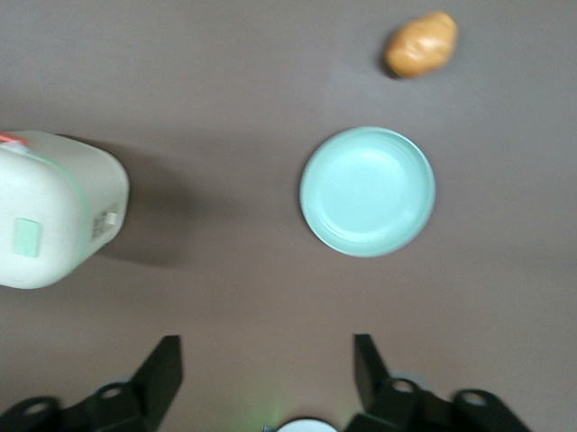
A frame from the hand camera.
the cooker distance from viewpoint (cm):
38
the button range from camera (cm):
38
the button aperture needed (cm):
3
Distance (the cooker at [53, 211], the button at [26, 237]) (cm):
4
